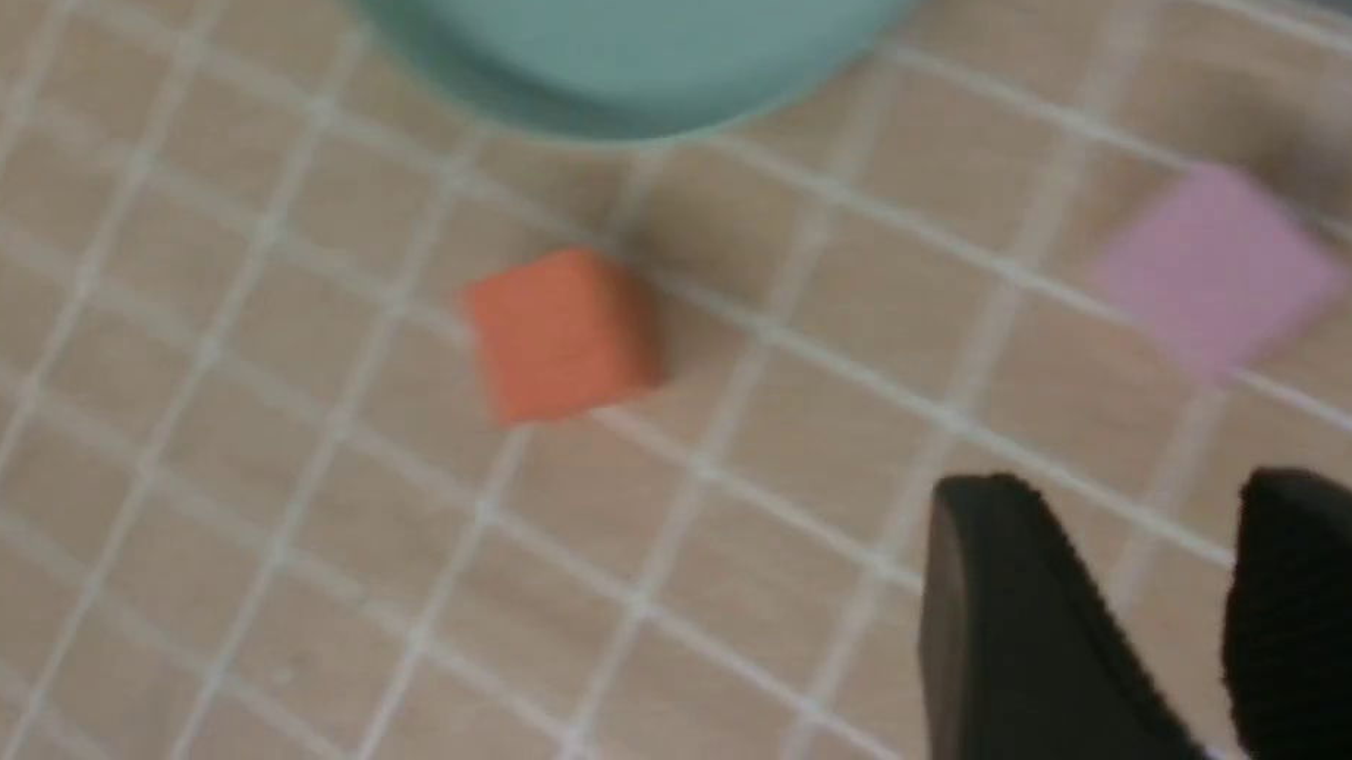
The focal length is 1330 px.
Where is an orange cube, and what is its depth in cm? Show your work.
Pixel: (559, 310)
Edges: (542, 259), (587, 409)
Apparent span = √((587 − 542)² + (409 − 259)²) = 157 px
Real span ≈ 3.8 cm
Depth = focal length × real span / apparent span = 1330 × 3.8 / 157 = 32.2 cm
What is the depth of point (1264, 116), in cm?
31.1
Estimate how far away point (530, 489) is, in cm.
35.3
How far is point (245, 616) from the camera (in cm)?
37.3
